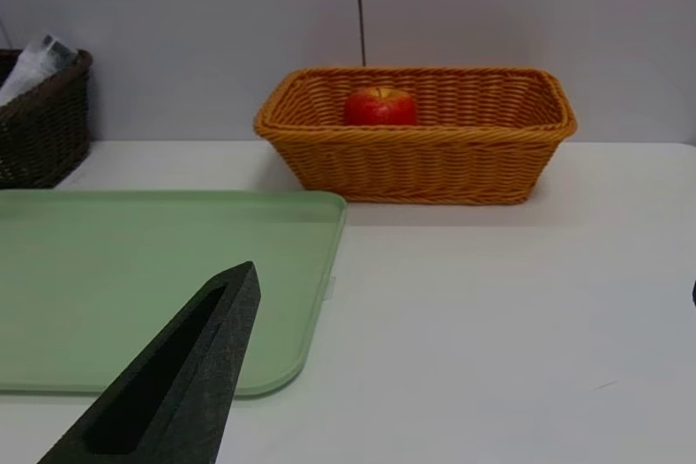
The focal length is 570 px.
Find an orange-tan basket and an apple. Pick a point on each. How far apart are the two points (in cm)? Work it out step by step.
Orange-tan basket: at (469, 158), depth ≈ 51.6 cm
Apple: at (379, 105), depth ≈ 57.1 cm
Difference across the image ≈ 10.9 cm
Depth difference = 57.1 − 51.6 = 5.5 cm
Straight-line distance = √(difference across the image² + depth difference²) = √(10.9² + 5.5²) = 12.2 cm
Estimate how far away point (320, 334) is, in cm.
41.6
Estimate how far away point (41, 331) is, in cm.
41.5
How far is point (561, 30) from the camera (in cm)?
61.6
